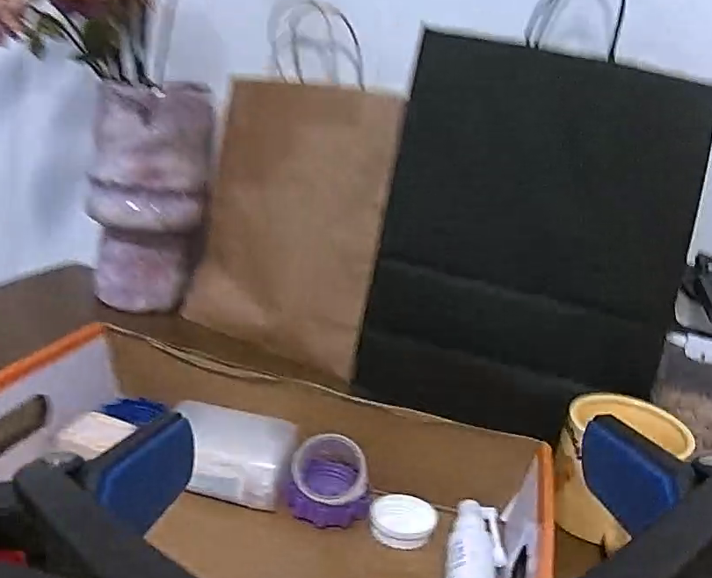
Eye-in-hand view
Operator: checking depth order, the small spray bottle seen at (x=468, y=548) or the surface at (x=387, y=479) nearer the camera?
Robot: small spray bottle seen at (x=468, y=548)
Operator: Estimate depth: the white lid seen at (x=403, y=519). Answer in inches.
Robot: 15.2
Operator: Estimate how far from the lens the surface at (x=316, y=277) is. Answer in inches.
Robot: 24.2
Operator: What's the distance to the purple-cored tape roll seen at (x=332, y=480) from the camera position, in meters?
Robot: 0.398
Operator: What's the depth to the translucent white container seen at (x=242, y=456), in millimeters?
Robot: 397
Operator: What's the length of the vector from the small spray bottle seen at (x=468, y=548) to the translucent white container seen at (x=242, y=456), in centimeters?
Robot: 14.9
